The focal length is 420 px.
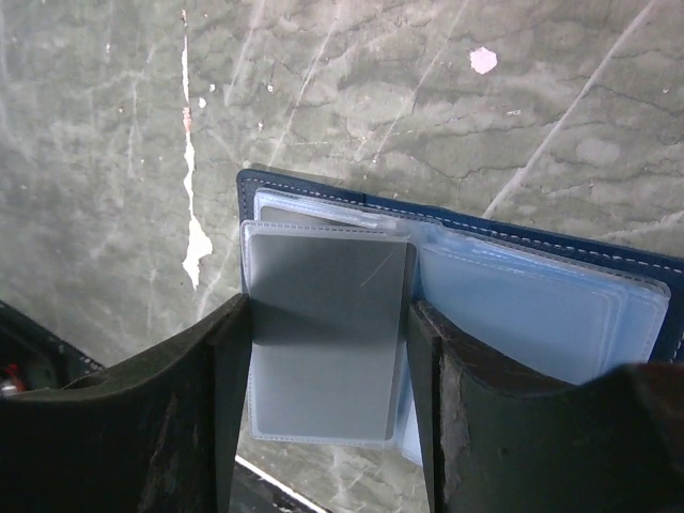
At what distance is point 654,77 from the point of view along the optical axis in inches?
3.97

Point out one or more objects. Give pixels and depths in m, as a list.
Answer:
- card holder (534, 237): 0.125 m
- silvery grey credit card (326, 353): 0.148 m

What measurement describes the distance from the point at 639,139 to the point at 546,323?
5.6 centimetres

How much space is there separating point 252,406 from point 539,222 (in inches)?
4.76

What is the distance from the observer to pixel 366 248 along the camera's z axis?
0.133 meters

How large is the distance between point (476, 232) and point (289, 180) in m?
0.071

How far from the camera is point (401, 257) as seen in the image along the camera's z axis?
133mm

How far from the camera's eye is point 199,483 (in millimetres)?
93

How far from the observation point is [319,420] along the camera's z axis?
16.0 centimetres

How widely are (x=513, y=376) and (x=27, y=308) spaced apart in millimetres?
377

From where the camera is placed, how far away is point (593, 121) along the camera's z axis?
0.110 m

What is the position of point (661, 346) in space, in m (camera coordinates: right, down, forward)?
(0.085, 0.026, 0.114)

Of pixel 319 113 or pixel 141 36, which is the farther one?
pixel 141 36

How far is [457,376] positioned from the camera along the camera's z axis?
83 mm

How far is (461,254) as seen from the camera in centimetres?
13.2

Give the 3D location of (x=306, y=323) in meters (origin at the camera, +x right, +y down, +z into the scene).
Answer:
(-0.015, 0.024, 0.144)

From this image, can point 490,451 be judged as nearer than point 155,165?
Yes

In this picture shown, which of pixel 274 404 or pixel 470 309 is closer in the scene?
pixel 470 309
